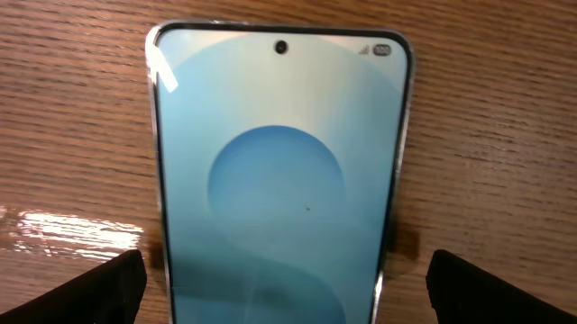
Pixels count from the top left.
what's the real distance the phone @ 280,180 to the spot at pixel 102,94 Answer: 61 mm.
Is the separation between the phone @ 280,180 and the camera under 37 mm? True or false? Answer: False.
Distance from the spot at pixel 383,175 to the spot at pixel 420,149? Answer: 17 mm.
